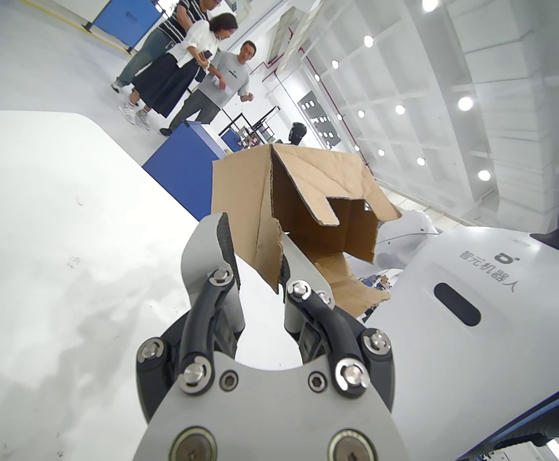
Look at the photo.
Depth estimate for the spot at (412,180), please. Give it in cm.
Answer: 525 cm or so.
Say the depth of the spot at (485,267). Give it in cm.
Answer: I'd estimate 27 cm.
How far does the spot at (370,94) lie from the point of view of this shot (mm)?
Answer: Somewhere near 4518 mm.
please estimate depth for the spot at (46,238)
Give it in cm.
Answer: It's about 29 cm away.
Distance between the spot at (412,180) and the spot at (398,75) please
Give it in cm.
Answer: Estimated: 264 cm.
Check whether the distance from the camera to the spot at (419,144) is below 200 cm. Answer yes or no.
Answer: No.
